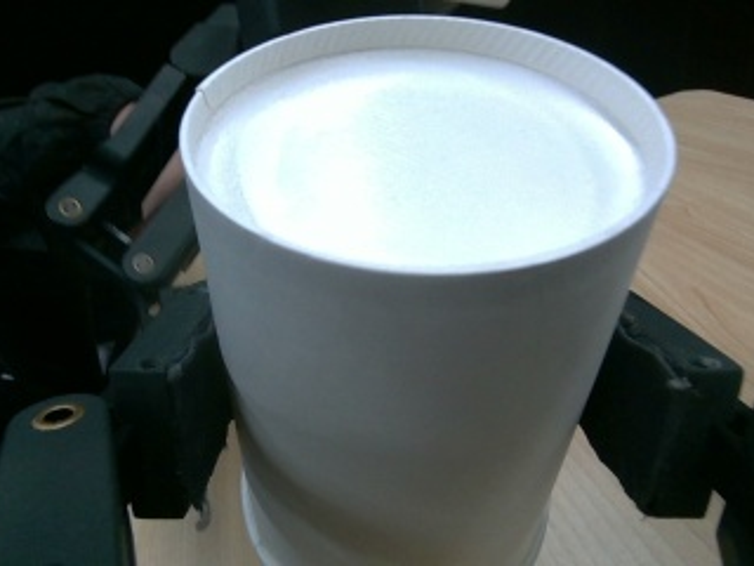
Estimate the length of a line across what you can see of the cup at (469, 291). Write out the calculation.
Real span ≈ 4.9 cm
Edge pixels: (210, 291), (627, 291)
Apparent span = 627 − 210 = 417 px
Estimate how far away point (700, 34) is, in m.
0.71
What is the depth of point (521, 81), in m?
0.07
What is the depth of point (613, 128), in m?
0.06
